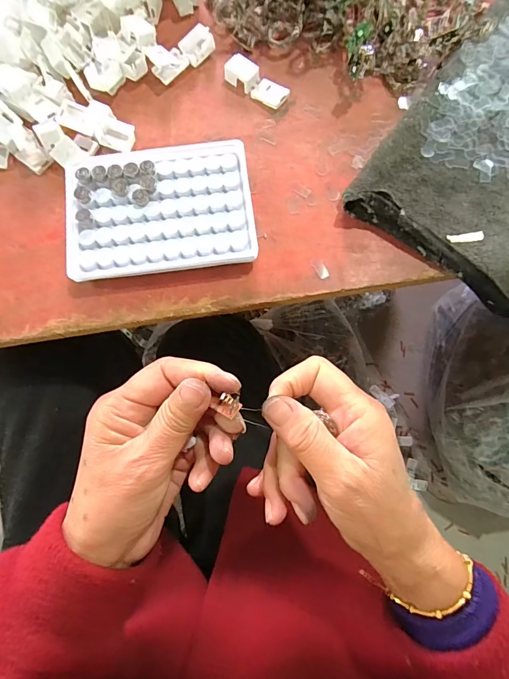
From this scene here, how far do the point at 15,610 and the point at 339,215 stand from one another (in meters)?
0.305

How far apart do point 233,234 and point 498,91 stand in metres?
0.236

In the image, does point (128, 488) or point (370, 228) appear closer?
point (128, 488)

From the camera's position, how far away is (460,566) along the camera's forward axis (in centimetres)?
21.3

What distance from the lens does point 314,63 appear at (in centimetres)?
31.6

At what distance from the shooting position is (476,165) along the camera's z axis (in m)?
0.279

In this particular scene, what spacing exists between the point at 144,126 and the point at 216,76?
74 mm

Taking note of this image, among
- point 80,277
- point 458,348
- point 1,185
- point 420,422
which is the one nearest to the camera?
point 80,277

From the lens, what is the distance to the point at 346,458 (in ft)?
0.643

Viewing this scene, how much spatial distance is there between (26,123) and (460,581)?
0.422 metres

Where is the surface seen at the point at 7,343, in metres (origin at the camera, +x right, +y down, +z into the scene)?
(-0.174, 0.003, 0.265)

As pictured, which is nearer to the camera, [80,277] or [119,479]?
[119,479]

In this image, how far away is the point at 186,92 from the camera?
31.2cm

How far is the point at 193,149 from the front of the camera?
0.276m

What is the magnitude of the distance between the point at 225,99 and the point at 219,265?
0.149 m

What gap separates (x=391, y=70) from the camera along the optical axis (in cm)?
30.7

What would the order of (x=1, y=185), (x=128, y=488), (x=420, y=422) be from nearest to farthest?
1. (x=128, y=488)
2. (x=1, y=185)
3. (x=420, y=422)

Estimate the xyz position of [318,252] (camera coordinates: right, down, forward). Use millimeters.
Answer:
(47, -63, 274)

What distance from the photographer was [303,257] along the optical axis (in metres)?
0.274

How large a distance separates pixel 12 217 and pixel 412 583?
35.9 cm

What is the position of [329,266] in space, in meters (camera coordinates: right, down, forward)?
(0.054, -0.052, 0.272)

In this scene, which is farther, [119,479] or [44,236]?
[44,236]

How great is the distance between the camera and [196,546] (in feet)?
1.240
